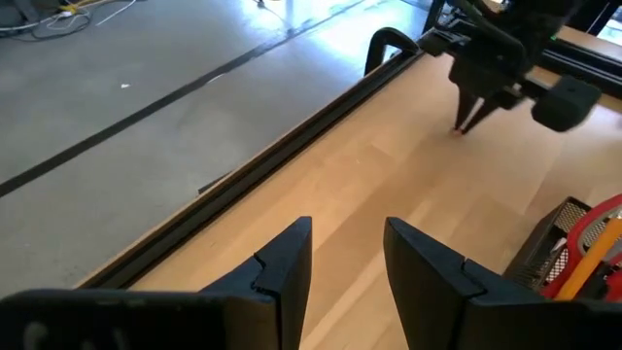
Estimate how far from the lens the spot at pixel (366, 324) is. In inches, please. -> 10.8 in
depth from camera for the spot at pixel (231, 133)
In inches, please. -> 62.2 in
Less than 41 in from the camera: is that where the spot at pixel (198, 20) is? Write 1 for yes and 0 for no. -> 0
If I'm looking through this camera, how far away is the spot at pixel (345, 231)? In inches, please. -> 12.8 in
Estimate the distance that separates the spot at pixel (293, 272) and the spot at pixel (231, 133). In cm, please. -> 158.0 cm
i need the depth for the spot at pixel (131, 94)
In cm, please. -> 173.0 cm
